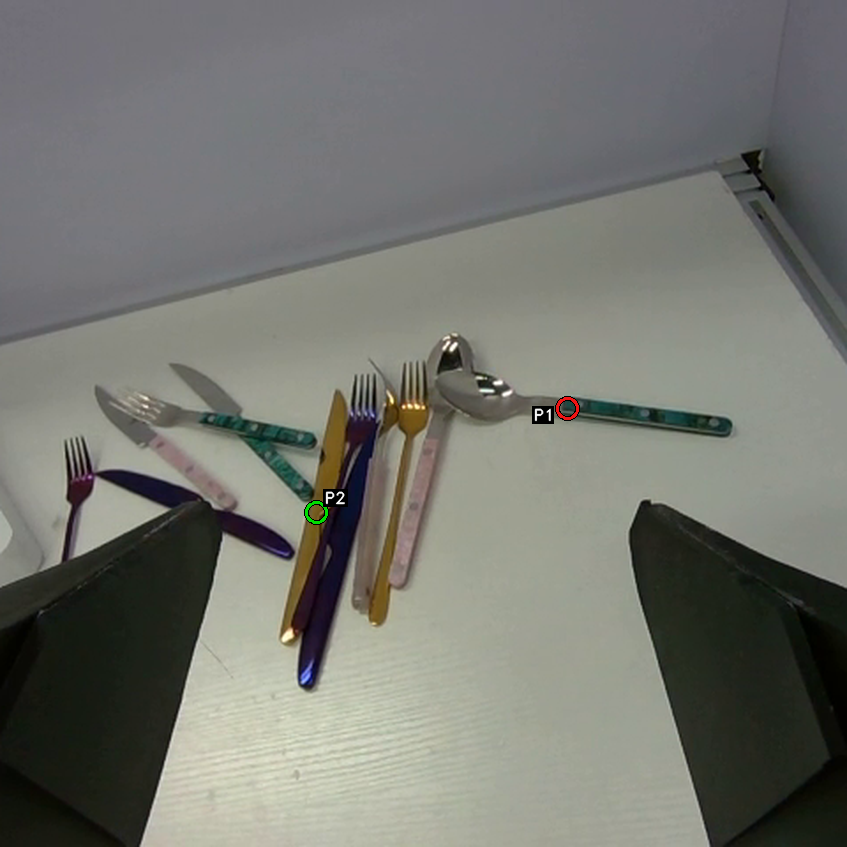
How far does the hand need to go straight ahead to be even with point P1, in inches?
~10.1 inches

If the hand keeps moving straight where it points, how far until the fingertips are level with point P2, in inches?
~7.8 inches

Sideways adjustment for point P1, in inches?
right 4.2 inches

